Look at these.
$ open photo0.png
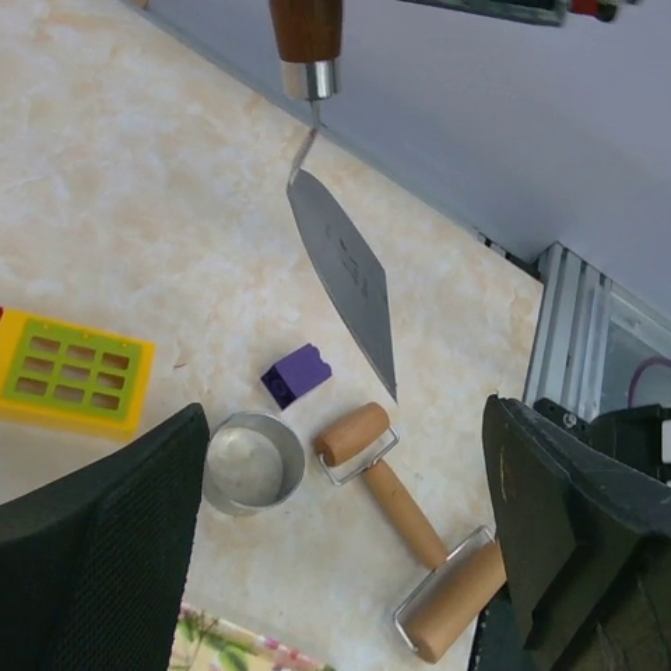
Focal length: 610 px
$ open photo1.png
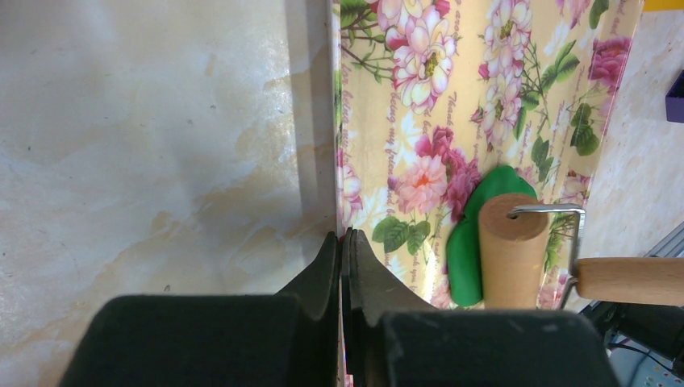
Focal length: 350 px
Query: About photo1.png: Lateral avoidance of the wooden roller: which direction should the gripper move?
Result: left
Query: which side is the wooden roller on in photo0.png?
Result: right
